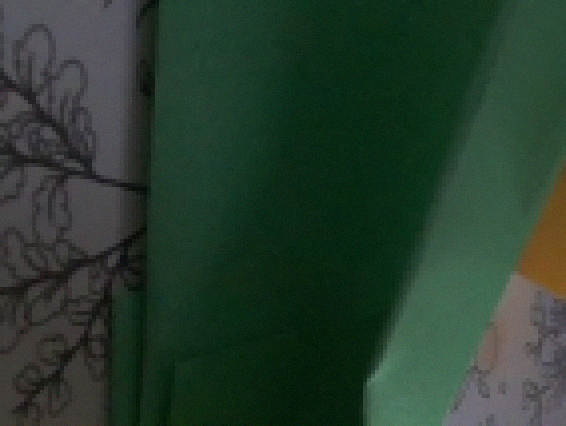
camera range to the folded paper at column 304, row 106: 8.4 cm
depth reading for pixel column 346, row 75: 8.5 cm
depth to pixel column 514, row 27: 7.6 cm
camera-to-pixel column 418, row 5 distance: 8.6 cm
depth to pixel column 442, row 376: 9.3 cm
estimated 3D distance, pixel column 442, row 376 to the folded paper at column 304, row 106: 3.4 cm
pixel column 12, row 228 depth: 6.5 cm
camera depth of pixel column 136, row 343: 7.6 cm
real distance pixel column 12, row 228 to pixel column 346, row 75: 3.6 cm
